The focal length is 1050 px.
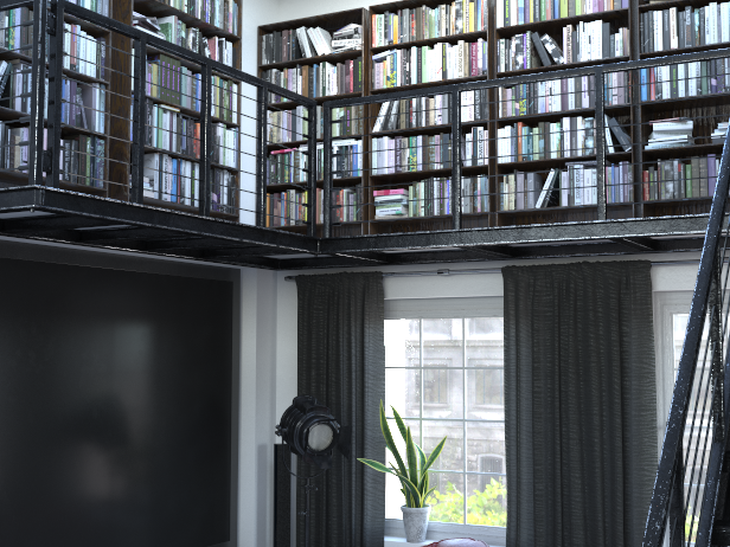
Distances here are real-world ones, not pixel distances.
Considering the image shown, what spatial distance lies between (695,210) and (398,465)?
97.7 inches

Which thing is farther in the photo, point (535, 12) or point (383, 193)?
point (383, 193)

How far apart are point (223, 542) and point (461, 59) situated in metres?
3.56

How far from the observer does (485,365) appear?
6.88 metres

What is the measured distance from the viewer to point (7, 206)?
4.45 meters

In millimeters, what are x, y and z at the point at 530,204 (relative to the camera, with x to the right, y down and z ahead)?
(1006, -422, 6360)

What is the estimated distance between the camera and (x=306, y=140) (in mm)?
7165

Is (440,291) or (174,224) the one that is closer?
(174,224)

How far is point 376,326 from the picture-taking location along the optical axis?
702cm

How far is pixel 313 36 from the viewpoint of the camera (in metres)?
7.22

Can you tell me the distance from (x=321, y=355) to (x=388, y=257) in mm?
829

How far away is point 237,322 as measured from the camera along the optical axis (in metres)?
7.31

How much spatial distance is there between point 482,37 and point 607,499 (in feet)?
9.75

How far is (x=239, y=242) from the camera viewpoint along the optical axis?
18.5 ft

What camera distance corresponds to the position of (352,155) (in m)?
6.99

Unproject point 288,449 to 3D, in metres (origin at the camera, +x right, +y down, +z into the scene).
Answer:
(-0.48, 1.10, 6.62)

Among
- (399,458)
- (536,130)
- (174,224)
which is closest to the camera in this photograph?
(174,224)

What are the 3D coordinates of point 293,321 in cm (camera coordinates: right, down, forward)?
(-51, 34, 746)

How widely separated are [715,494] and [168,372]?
173 inches

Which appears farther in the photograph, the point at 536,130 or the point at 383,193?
the point at 383,193

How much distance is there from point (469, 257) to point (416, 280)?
17.1 inches

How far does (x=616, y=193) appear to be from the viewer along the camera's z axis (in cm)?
610

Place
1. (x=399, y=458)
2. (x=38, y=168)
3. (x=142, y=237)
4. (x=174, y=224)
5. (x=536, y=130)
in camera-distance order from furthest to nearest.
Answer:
(x=399, y=458)
(x=536, y=130)
(x=142, y=237)
(x=174, y=224)
(x=38, y=168)
